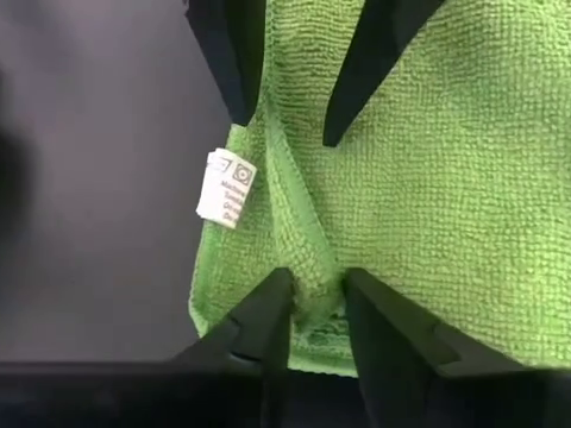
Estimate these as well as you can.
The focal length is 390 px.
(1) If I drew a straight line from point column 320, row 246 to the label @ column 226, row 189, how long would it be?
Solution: 1.3 in.
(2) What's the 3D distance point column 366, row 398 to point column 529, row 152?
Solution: 3.1 in.
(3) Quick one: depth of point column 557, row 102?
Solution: 4.2 in.
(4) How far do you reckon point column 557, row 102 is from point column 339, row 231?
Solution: 2.7 in.
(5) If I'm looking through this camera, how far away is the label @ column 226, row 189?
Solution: 4.7 in.
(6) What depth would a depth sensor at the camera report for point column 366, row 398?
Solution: 3.4 in.
